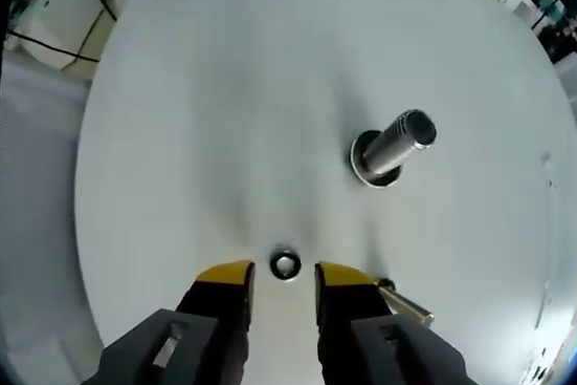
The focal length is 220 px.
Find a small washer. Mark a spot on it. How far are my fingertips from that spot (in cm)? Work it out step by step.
Where the fingertips would meet: pixel (281, 269), depth ≈ 12.5 cm
Small washer: pixel (286, 264), depth ≈ 12.8 cm
Ahead = object depth - fingertip depth = 12.8 - 12.5 = 0.3 cm
Right of the fingertips ≈ 0.3 cm
Down from the fingertips ≈ -0.2 cm
Straight-line distance = √(ahead² + right² + down²) = √(0.3² + 0.3² + (-0.2)²) = 0.5 cm
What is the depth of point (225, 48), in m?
0.170
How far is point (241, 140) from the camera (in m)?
0.149
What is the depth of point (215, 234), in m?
0.135
